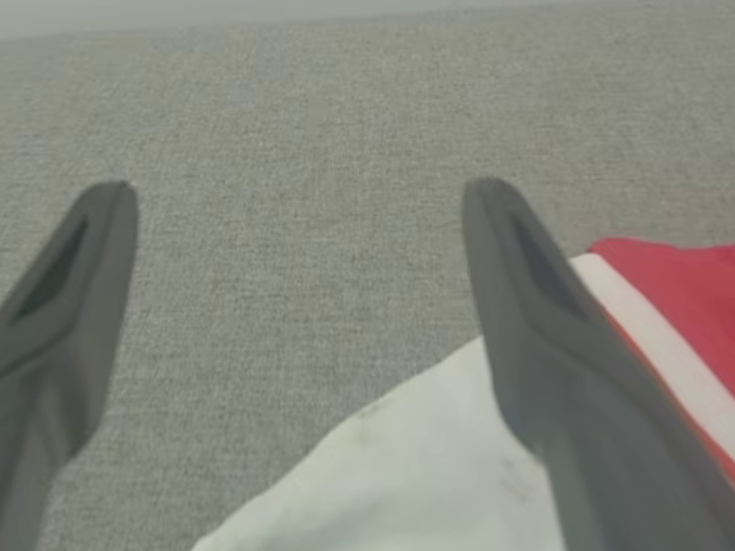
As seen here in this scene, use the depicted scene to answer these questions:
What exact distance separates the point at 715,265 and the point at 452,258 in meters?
0.073

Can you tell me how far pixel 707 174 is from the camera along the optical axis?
268 millimetres

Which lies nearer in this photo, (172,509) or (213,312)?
(172,509)

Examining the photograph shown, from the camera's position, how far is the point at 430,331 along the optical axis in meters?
0.231

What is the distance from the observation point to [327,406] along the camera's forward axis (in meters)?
0.216

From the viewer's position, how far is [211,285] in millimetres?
250

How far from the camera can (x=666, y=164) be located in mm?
274

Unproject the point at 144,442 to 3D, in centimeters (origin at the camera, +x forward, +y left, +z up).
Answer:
(21.3, 5.6, -4.1)

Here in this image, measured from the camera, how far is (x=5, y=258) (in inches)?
10.56

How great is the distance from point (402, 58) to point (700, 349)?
209mm

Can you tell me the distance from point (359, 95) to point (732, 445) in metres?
0.203

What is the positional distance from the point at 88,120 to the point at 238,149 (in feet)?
0.244

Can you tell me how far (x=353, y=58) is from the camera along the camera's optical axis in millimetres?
360

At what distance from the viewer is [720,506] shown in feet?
0.217

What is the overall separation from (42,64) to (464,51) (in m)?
0.201

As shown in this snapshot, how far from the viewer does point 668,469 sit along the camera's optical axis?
0.068 m

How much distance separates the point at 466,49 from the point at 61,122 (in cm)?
17.6

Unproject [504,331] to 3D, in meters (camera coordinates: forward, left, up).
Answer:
(0.088, -0.014, -0.006)

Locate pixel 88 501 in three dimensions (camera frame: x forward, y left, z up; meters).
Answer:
(0.203, 0.067, -0.053)
